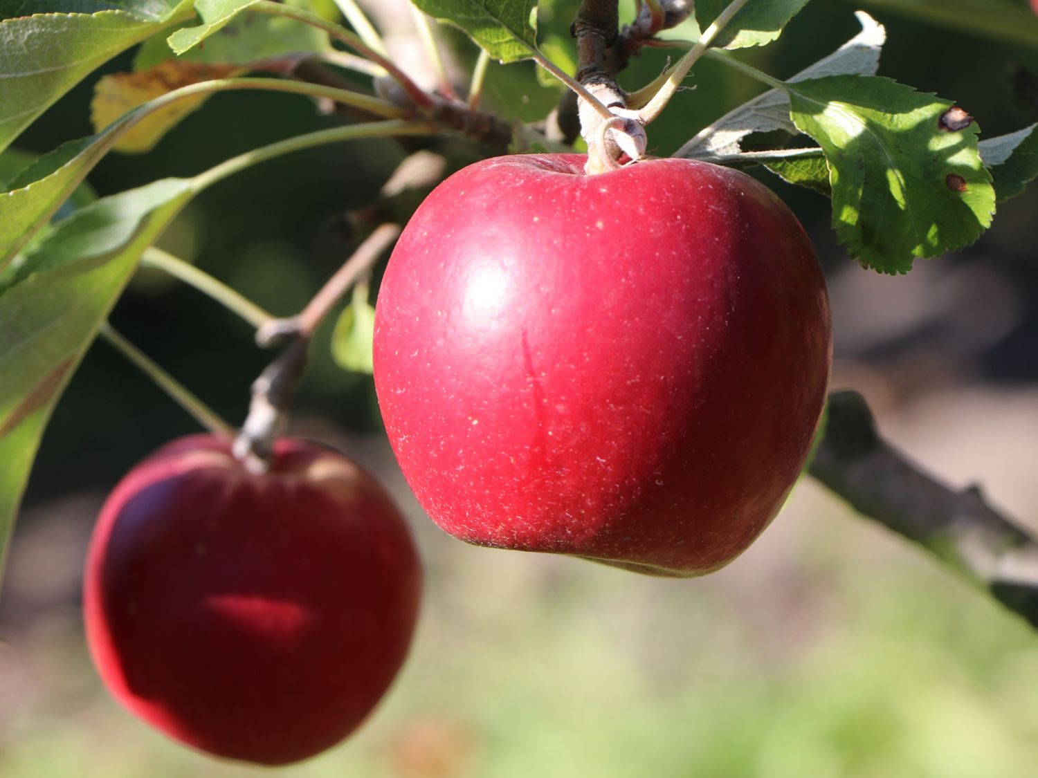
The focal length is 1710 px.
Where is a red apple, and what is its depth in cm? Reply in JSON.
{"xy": [602, 360], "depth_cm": 26.2}
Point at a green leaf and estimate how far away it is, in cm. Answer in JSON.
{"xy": [895, 169], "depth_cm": 26.9}
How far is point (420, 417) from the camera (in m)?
0.28
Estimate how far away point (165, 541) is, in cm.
38.4
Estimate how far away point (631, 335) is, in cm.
26.1
